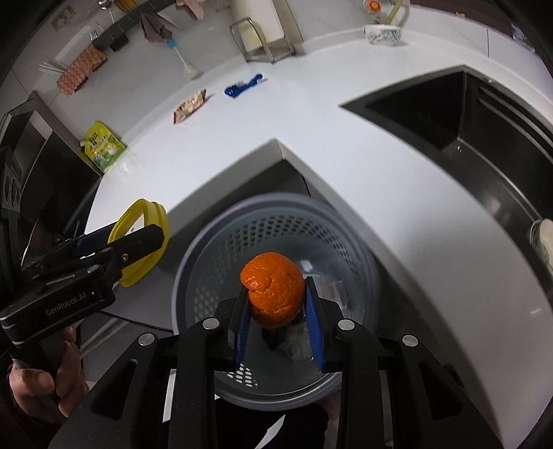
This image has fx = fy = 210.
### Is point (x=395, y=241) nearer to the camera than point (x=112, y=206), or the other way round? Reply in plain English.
Pretty sure it's point (x=395, y=241).

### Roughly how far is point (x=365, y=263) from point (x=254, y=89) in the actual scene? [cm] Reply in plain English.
Best guess: 38.5 cm.

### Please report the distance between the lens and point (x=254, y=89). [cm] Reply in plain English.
Roughly 35.8 cm.

